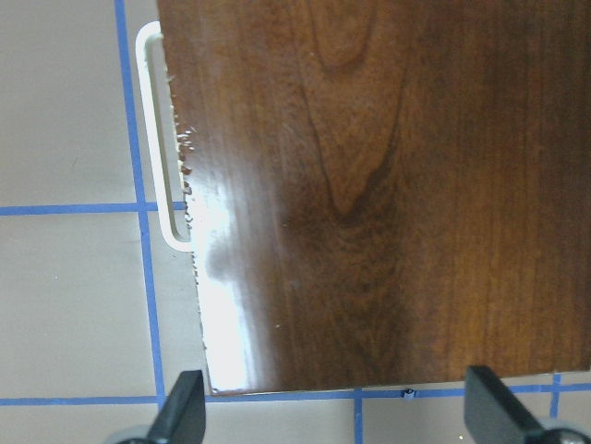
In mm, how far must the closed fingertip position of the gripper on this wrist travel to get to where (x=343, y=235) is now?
123

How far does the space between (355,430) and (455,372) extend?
0.288m

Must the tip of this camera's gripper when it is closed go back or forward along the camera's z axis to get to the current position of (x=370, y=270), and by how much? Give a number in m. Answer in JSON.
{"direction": "forward", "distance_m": 0.115}

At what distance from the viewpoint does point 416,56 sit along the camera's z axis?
0.251 m

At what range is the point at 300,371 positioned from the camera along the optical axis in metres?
0.288

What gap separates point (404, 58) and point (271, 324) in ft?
0.603

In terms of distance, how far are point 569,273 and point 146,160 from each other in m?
0.409

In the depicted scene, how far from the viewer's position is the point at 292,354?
0.286m

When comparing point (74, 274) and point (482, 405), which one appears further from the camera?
point (74, 274)

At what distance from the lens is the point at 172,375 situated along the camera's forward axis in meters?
0.518

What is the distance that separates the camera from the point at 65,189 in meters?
0.481

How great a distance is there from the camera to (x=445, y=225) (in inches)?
10.63

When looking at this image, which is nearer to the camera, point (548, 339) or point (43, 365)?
point (548, 339)

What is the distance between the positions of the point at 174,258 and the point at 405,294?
0.302 meters

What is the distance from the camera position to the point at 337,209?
0.880 feet

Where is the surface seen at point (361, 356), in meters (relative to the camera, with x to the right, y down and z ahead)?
(0.043, 0.089, 0.287)

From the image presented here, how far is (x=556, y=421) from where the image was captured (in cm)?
52.4

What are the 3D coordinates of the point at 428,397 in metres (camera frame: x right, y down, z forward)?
(0.159, 0.210, 0.519)

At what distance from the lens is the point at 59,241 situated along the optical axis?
0.492m

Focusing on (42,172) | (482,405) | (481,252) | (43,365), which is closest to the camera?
(482,405)

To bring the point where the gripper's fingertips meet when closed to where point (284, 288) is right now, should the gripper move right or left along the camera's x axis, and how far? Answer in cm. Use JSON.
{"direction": "left", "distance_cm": 2.1}

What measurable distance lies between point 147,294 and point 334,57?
366 mm

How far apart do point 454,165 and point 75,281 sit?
0.440 meters

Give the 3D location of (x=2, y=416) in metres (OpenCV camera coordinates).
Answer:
(-0.369, 0.241, 0.531)

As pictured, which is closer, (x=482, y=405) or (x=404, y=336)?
(x=482, y=405)

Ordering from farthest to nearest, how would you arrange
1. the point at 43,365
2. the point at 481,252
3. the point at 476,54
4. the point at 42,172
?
the point at 43,365 → the point at 42,172 → the point at 481,252 → the point at 476,54

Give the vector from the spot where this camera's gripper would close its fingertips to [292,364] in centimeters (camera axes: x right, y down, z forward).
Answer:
(-1.6, 3.7, 12.7)
